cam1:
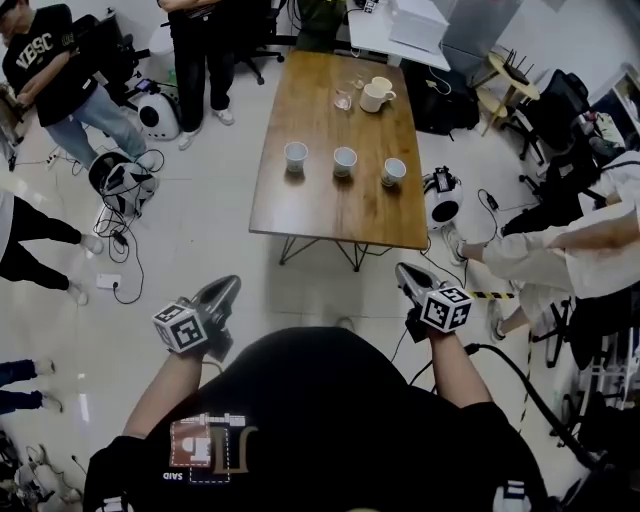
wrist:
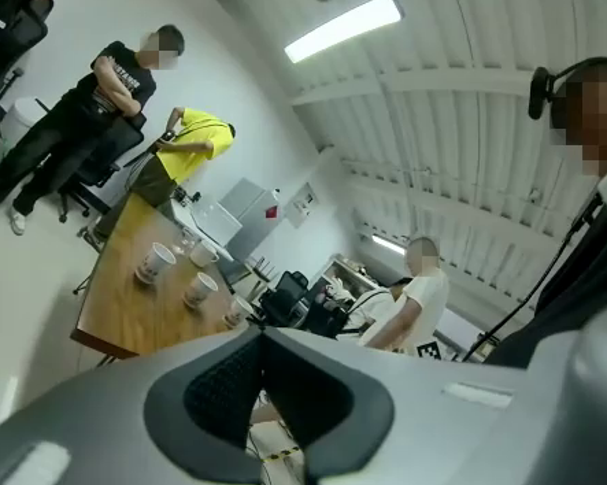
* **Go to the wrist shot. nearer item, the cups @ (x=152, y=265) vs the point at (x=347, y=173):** the cups @ (x=152, y=265)
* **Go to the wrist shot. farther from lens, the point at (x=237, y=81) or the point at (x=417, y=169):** the point at (x=417, y=169)
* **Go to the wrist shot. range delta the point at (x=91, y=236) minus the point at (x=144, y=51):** 47.6 cm
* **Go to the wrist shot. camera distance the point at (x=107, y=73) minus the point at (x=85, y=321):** 32.0 cm
